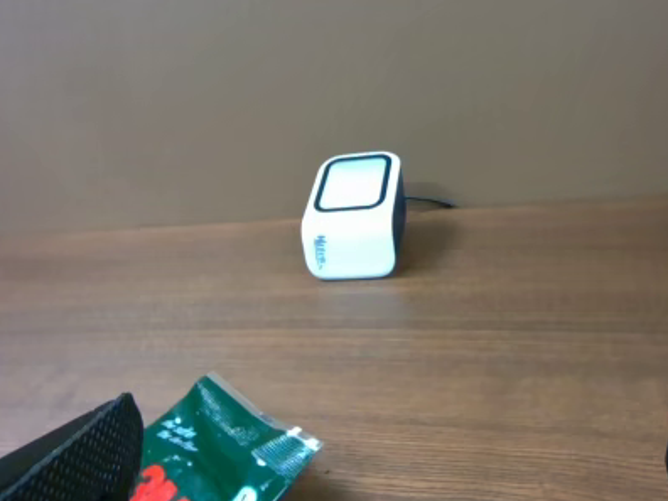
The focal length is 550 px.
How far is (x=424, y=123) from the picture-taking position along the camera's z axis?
599 millimetres

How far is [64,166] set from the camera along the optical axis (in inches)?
30.66

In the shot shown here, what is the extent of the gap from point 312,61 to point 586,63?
0.29 metres

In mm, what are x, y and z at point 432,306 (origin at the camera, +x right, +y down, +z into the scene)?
(86, 48, 466)

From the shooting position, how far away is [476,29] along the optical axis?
1.745 feet

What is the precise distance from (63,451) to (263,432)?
0.27m

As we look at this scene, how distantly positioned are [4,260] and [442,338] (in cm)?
63.0

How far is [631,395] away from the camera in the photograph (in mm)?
328

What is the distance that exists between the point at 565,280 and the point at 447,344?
128 mm

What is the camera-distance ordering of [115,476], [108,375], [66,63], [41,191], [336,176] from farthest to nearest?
[41,191] > [66,63] > [336,176] > [108,375] > [115,476]

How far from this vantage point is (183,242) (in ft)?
2.34

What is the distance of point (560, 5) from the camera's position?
497mm

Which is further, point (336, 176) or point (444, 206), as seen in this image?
point (444, 206)

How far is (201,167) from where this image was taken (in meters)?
0.71

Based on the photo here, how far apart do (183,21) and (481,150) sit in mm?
363

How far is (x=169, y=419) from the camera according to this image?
0.38 m

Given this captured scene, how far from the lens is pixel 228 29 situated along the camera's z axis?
613 mm

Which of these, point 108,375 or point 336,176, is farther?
point 336,176

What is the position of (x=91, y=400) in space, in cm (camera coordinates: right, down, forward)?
(-18.5, 11.6, 45.6)

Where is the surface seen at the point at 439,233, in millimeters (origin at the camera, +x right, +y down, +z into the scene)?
(115, -18, 585)

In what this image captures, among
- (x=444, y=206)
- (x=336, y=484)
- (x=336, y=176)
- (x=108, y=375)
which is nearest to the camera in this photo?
(x=336, y=484)

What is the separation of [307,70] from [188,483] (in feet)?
1.44

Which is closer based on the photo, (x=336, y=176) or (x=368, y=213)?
(x=368, y=213)
